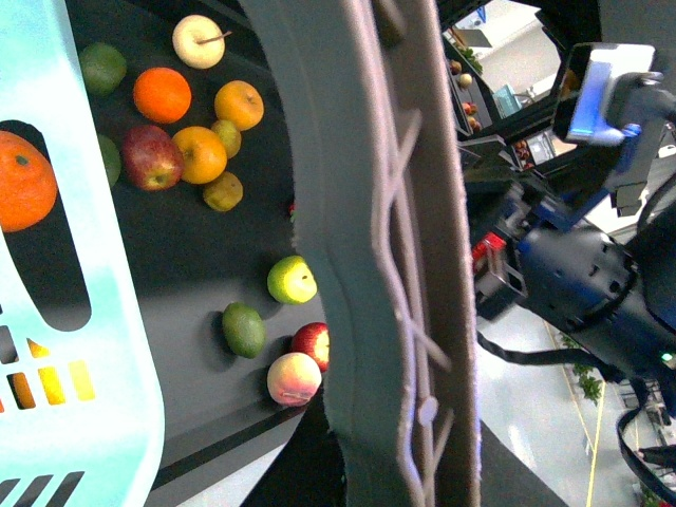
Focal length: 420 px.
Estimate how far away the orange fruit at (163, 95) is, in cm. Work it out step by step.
Real size ≈ 7.6 cm
Edges: (133, 95), (190, 95)
Size in pixels = 190 − 133 = 57 px
Distance from the camera = focal length × real size / size in pixels = 420 × 7.6 / 57 = 56.0 cm
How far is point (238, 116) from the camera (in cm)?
69.3
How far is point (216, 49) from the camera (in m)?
0.701
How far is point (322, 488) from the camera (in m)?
0.058
